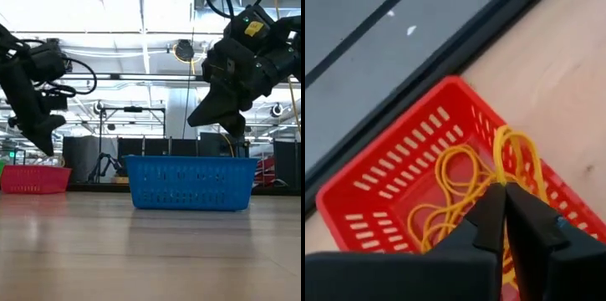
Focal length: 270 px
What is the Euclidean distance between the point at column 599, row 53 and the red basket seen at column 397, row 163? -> The distance separating the point at column 599, row 53 and the red basket seen at column 397, row 163 is roughly 17cm.
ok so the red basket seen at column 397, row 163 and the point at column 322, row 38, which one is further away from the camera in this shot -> Of the red basket seen at column 397, row 163 and the point at column 322, row 38, the camera is farther from the point at column 322, row 38.
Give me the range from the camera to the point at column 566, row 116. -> The camera depth at the point at column 566, row 116 is 19cm.
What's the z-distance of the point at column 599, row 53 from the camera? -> The photo places the point at column 599, row 53 at a depth of 19cm.
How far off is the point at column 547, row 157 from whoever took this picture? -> Looking through the camera, the point at column 547, row 157 is about 18cm away.
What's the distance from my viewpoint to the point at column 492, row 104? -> Relative to the camera, the point at column 492, row 104 sits at a depth of 21cm.
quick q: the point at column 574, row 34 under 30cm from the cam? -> Yep.
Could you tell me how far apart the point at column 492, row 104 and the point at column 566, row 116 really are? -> As the crow flies, the point at column 492, row 104 to the point at column 566, row 116 is 6cm.
